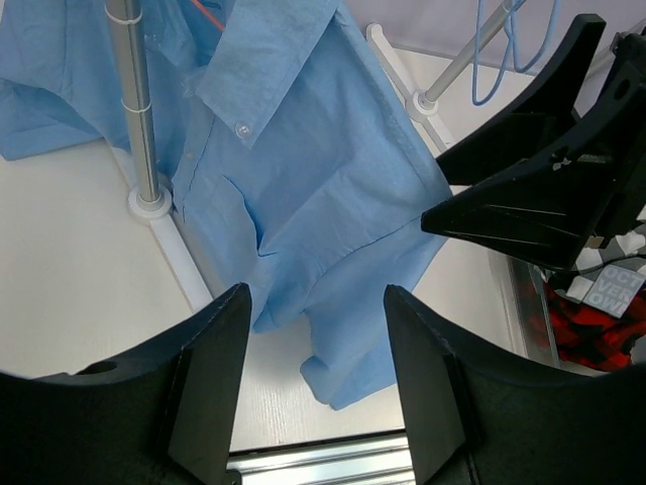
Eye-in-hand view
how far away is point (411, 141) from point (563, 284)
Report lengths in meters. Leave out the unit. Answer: 0.508
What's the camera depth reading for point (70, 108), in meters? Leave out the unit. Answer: 0.510
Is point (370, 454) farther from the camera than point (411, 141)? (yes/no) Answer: Yes
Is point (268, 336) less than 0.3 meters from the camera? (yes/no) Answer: No
